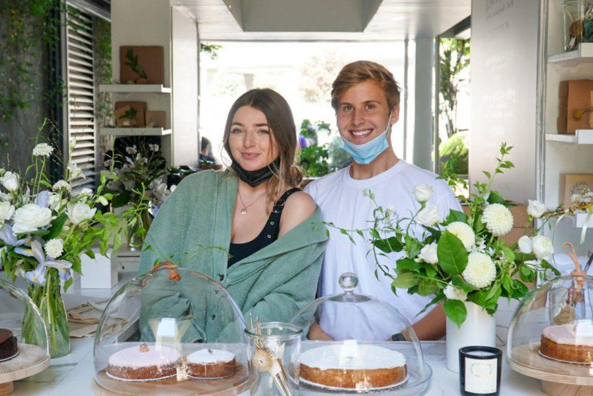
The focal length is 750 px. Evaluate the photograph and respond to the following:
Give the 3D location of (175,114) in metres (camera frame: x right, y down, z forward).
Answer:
(-0.97, -0.67, 6.02)

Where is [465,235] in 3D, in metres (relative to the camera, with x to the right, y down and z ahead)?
(0.34, 0.08, 1.50)

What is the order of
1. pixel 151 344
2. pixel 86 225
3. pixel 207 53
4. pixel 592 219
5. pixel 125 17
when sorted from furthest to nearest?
1. pixel 207 53
2. pixel 125 17
3. pixel 592 219
4. pixel 86 225
5. pixel 151 344

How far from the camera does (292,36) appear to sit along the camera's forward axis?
7362 millimetres

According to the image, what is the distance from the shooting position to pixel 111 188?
3885mm

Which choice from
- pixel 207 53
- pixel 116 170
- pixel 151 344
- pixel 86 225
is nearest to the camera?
pixel 151 344

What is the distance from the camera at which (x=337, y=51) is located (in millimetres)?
10180

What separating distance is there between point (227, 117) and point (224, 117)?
253 inches

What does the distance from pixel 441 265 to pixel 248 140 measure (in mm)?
859

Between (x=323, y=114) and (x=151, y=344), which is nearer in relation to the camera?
(x=151, y=344)

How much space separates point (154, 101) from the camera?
5.55m

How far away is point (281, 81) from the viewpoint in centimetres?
944

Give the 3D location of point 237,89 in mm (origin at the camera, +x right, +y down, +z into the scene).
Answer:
(-733, -1335, 9231)

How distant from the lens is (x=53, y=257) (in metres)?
1.73

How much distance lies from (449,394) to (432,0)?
436cm

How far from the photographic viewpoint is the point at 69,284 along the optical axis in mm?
1821

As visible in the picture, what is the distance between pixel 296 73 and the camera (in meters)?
9.57

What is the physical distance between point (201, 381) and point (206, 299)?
167 mm

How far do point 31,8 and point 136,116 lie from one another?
1.13 metres

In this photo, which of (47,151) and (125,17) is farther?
(125,17)

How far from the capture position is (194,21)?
666 centimetres

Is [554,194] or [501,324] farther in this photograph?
[554,194]

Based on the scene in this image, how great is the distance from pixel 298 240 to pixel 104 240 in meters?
0.52
